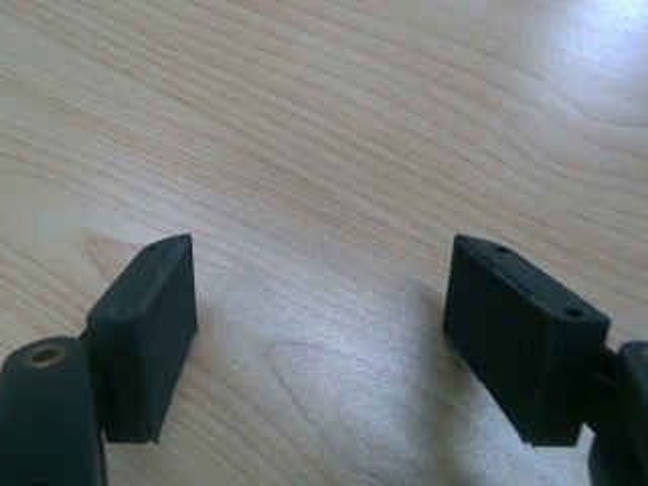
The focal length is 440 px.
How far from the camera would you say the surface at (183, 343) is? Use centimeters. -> 8.2
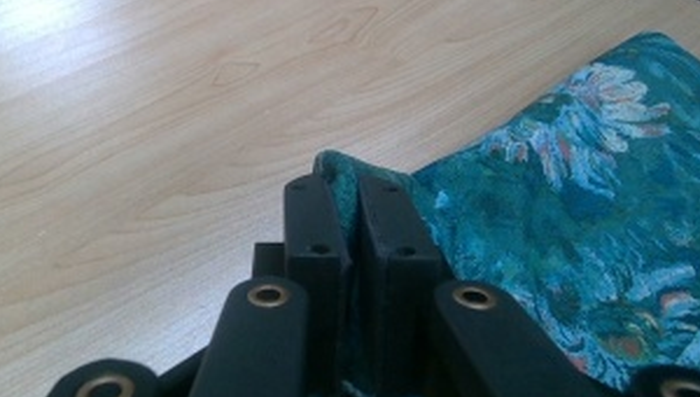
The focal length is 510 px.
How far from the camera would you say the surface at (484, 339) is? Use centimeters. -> 6.5
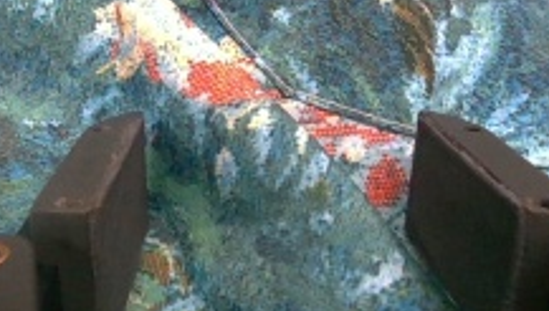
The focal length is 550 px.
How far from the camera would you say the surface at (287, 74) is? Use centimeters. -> 12.3
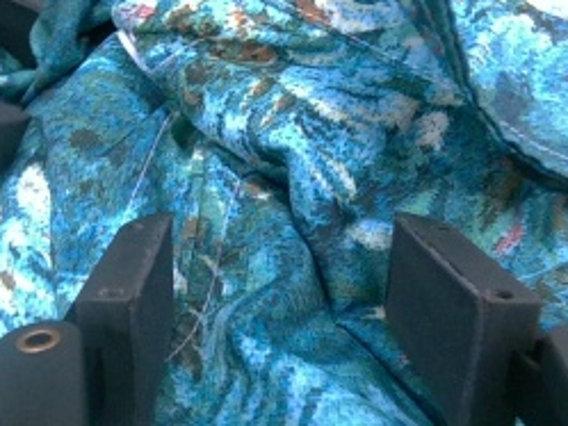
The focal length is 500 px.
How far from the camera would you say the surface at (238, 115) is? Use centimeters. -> 11.2
